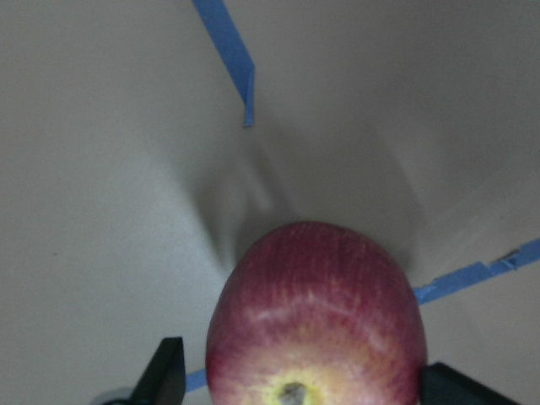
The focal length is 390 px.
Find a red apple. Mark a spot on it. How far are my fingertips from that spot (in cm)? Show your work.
Where the fingertips would meet: at (300, 343), depth ≈ 16.0 cm
Red apple: at (315, 325), depth ≈ 11.5 cm
Forward = object depth − fingertip depth = 11.5 − 16.0 = -4.5 cm
Right of the fingertips ≈ 0.1 cm
Down from the fingertips ≈ -2.2 cm
Straight-line distance = √(forward² + right² + down²) = √((-4.5)² + 0.1² + (-2.2)²) = 5.0 cm
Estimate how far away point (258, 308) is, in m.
0.12
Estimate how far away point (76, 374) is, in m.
0.20
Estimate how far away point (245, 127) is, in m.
0.15
